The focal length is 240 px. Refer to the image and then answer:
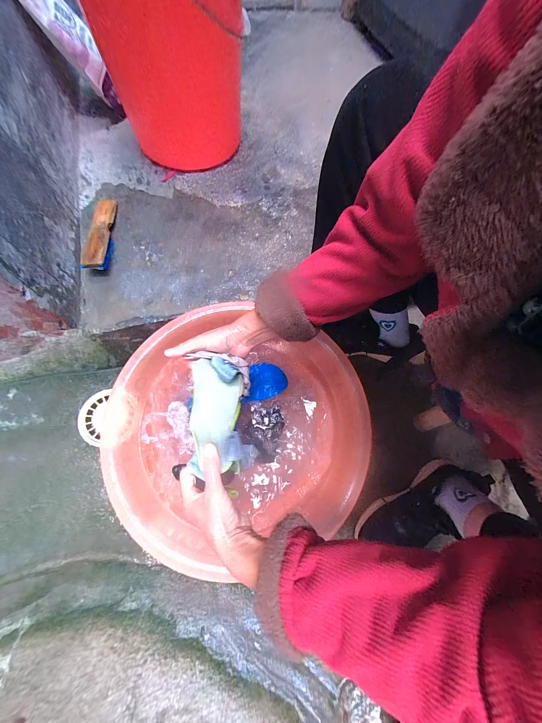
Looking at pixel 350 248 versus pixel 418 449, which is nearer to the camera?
pixel 350 248

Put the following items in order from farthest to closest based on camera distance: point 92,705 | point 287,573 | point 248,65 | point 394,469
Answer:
point 248,65 → point 394,469 → point 92,705 → point 287,573

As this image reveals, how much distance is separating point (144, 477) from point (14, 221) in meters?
0.450

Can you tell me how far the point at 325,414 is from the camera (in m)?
0.500

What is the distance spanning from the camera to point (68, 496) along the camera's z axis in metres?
0.491

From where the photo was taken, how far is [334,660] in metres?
0.198

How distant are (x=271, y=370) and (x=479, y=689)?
46.3 centimetres

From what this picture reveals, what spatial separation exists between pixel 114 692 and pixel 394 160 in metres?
0.749

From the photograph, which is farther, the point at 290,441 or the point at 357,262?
the point at 290,441

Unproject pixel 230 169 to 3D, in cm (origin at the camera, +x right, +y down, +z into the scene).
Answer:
(-11.1, -52.5, 66.4)

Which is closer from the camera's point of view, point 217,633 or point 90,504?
point 217,633

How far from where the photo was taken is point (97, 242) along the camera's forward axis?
508mm

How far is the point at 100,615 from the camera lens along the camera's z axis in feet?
1.343

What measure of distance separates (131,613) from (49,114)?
1033 mm

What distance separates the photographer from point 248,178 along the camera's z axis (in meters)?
0.650

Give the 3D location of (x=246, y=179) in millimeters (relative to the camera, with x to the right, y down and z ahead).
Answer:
(-64, -486, 650)

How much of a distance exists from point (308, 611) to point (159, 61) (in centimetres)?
100.5

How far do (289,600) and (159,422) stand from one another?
1.248 ft

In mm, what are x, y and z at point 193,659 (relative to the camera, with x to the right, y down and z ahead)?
(-122, 470, 384)

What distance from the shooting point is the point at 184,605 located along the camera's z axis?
0.426 metres

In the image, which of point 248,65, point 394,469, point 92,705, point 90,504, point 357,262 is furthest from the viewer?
point 248,65

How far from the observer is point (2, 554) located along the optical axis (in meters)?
0.452

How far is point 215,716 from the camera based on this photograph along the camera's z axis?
35.1 cm
